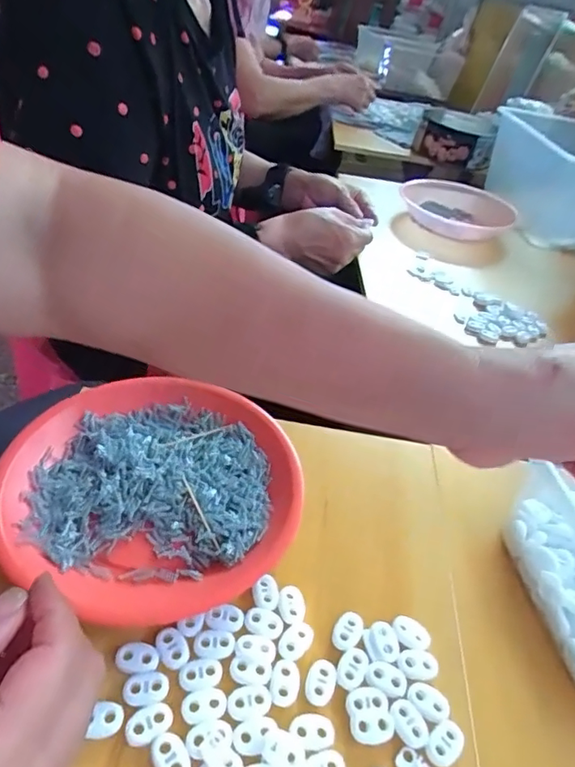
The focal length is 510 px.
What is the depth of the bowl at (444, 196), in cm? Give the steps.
Edge pixels: (399, 192), (515, 224)
Real size ~ 20.5 cm
Apparent size = sqrt((515 - 399)**2 + (224 - 192)**2) = 120 px
Distance from the camera = focal length * real size / apparent size = 510 * 20.5 / 120 = 87.1 cm
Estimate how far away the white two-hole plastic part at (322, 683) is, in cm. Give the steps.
Edge pixels: (326, 660), (314, 706)
Real size ~ 2.6 cm
Apparent size = sqrt((326 - 314)**2 + (706 - 660)**2) = 48 px
Distance from the camera = focal length * real size / apparent size = 510 * 2.6 / 48 = 27.6 cm
